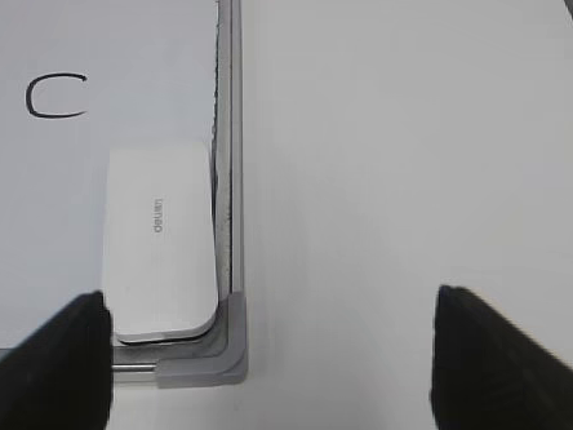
The extra depth of the spot at (258, 5) over the spot at (305, 421) is 0.198 metres.
From the spot at (229, 283) to the spot at (489, 16) it is 0.336 metres.
Seen from the camera, the spot at (182, 14) lies further off than the spot at (229, 283) by about 0.144 metres.
The camera depth at the spot at (129, 357) is 0.330 metres.
Relative to the camera, the spot at (489, 16) sits at a depth of 0.532 metres.
Going straight from the spot at (129, 357) to the spot at (23, 245) covers 0.101 metres.
The spot at (23, 245) has a depth from the camera of 0.372 metres.
